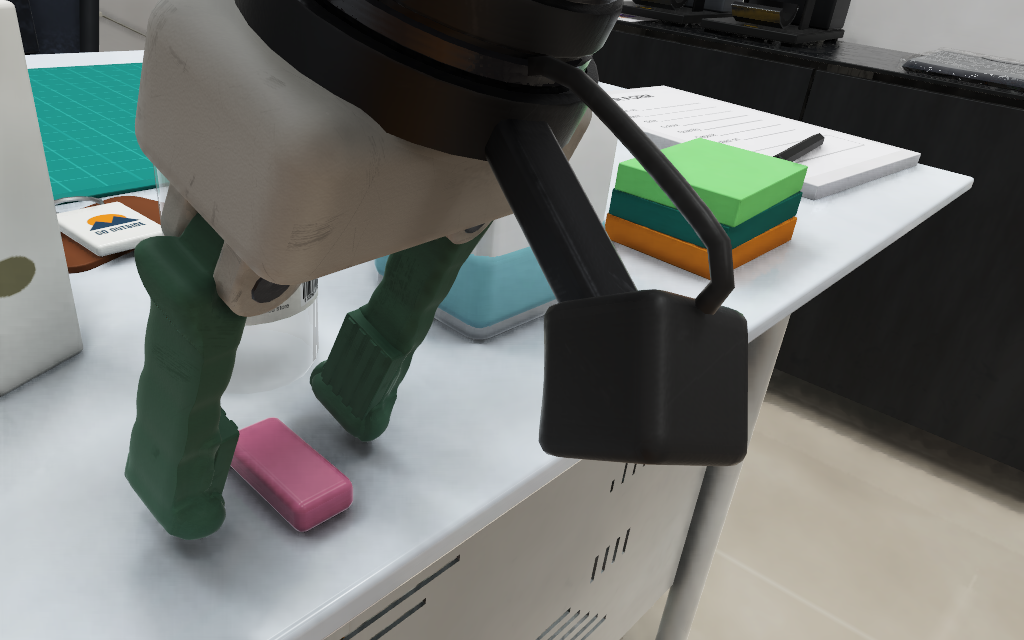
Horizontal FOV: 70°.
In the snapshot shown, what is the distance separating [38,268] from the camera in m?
0.255

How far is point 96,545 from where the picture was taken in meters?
0.203

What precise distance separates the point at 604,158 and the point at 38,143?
21.7 cm

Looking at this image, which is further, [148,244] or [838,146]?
[838,146]

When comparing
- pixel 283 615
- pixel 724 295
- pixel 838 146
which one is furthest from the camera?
pixel 838 146

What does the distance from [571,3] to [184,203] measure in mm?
79

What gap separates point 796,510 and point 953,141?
0.717 metres

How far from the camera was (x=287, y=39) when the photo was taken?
11.6cm

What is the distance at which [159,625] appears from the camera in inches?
7.20

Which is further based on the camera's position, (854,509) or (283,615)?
(854,509)

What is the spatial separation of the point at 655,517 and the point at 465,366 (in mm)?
552

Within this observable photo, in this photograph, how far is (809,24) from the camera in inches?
64.04

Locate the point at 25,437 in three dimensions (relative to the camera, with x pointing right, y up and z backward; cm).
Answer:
(-15.7, -3.8, -23.8)

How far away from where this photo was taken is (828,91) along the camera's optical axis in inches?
54.85

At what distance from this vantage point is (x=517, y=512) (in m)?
0.544

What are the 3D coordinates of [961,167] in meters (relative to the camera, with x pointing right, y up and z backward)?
(0.791, 0.268, -1.298)

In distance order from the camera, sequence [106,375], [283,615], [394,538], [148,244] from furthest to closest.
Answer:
[106,375]
[394,538]
[283,615]
[148,244]

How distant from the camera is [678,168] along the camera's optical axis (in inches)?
16.60

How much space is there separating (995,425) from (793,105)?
2.360ft

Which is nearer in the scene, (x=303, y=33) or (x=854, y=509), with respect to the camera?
(x=303, y=33)

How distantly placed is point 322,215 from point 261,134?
1.5cm

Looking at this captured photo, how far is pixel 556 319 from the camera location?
112 millimetres

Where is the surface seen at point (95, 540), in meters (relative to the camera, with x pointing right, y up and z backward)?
(-0.115, -0.061, -0.204)
